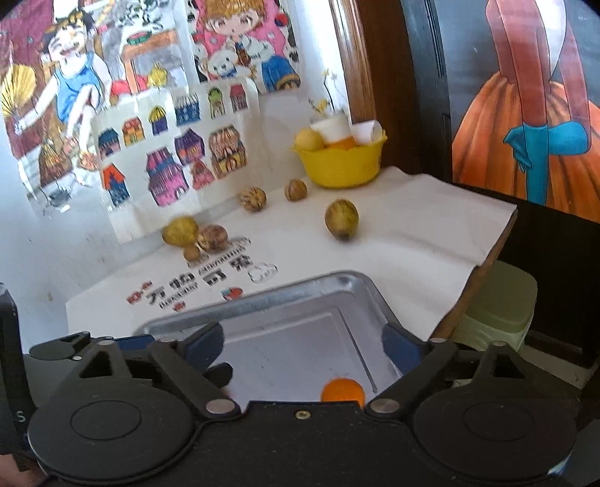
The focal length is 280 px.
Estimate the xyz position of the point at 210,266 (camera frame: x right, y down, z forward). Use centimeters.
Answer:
(-14.6, 1.1, 43.2)

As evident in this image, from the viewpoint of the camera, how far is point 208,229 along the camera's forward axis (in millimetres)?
443

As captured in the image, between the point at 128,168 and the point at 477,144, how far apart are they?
2.757 ft

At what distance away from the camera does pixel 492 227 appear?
1.230 feet

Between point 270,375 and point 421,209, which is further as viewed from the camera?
point 421,209

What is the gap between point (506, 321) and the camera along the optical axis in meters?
0.511

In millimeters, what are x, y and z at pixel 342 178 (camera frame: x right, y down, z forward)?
(81, -164, 556)

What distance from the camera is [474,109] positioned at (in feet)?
1.863

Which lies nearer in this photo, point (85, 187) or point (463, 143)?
point (85, 187)

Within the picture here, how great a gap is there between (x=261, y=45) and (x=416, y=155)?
528mm

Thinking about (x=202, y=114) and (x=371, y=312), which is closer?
(x=371, y=312)

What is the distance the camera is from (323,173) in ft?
1.835

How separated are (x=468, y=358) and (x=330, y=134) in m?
0.537

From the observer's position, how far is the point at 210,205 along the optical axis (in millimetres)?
555

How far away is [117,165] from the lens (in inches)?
16.22

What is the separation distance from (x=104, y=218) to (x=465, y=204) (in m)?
0.675

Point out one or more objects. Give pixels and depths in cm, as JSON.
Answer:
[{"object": "white cup", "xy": [334, 127], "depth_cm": 52.7}, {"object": "pale green container", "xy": [499, 304], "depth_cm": 55.0}, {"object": "orange", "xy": [343, 390], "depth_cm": 19.1}]

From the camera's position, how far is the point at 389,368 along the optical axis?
224 mm
